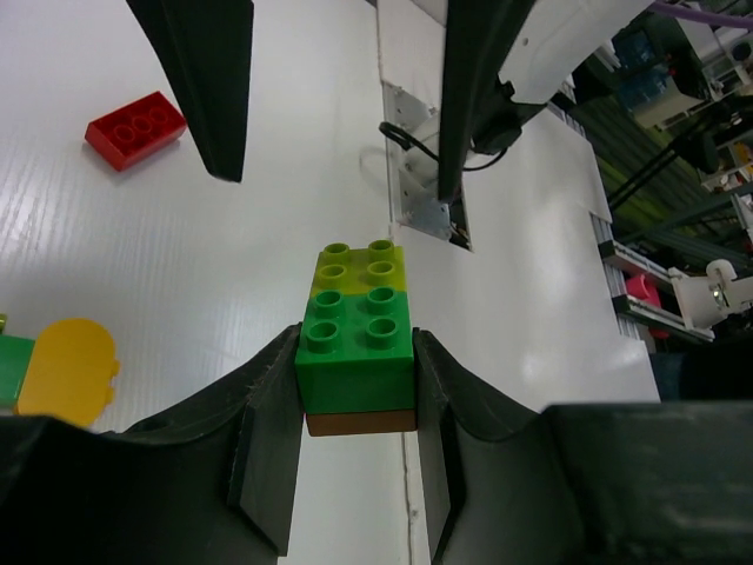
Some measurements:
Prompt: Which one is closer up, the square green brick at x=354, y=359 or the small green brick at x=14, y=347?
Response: the square green brick

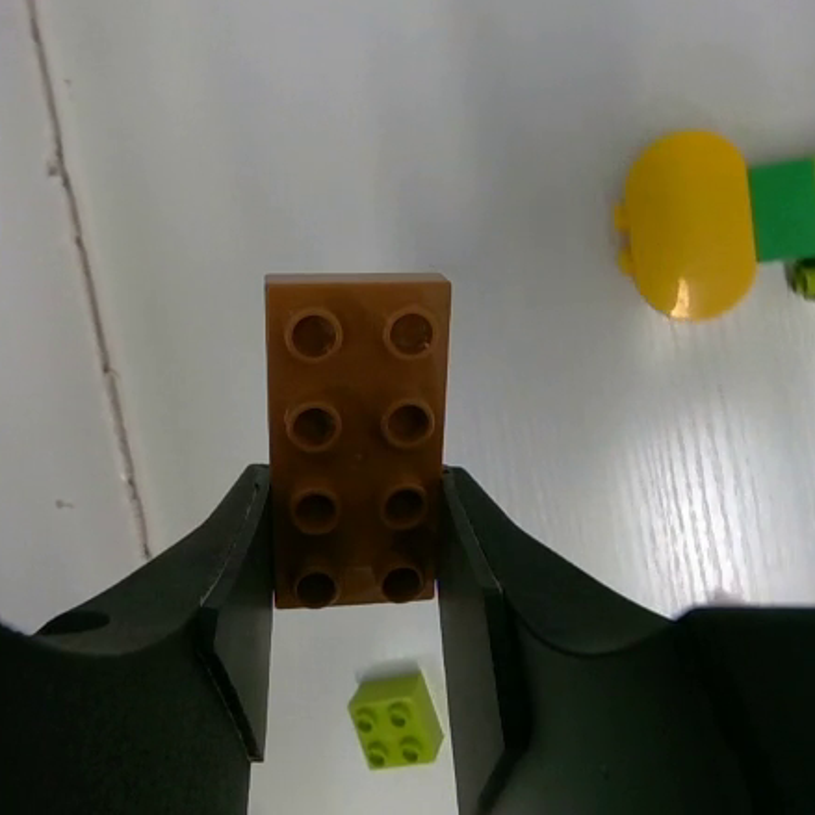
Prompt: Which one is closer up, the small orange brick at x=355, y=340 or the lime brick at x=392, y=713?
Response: the small orange brick

